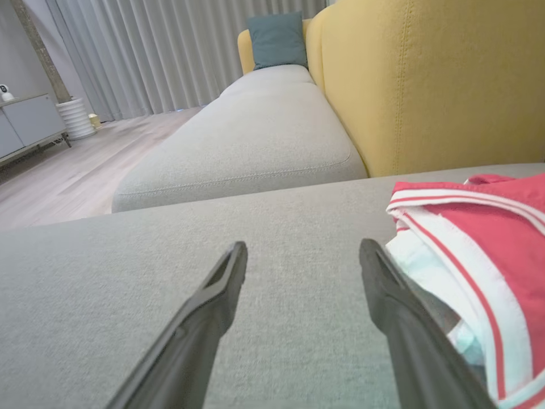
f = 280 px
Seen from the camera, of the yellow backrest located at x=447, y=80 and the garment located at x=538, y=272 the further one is the yellow backrest.
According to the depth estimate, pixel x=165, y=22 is 325.2 centimetres from the camera.
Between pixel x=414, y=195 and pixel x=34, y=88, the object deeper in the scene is pixel x=34, y=88.
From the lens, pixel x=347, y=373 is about 15.2 centimetres away.
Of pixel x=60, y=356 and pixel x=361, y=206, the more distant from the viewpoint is pixel x=361, y=206.
